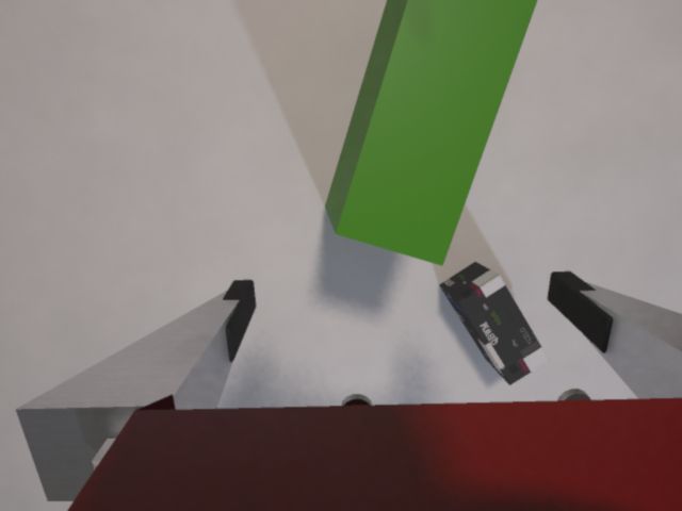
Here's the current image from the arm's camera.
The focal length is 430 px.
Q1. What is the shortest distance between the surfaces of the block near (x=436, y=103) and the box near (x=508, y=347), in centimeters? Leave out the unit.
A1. 7

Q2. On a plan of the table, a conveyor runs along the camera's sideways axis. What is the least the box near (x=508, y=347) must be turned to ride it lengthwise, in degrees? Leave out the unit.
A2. 57

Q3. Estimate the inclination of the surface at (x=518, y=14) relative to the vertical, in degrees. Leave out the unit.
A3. 90

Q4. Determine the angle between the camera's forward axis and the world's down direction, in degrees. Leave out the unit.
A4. 12

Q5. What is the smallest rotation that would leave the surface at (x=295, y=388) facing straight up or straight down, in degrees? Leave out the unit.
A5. 0

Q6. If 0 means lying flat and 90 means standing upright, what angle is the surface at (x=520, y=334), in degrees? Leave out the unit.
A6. 0

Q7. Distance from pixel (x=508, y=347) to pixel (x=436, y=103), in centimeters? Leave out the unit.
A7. 21

